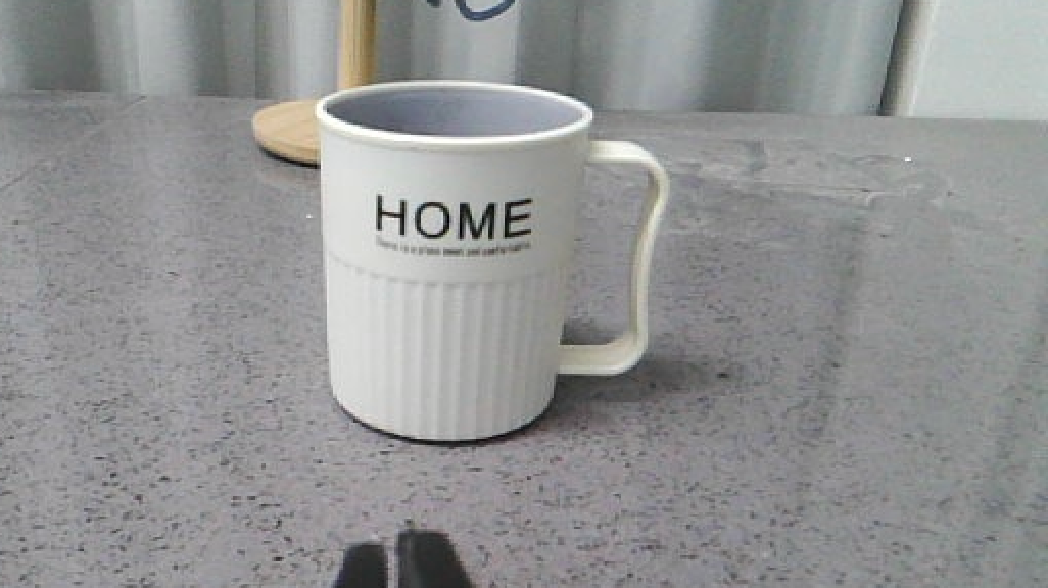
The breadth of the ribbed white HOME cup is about 10.4 cm.
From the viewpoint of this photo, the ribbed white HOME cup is 28.4 cm away.
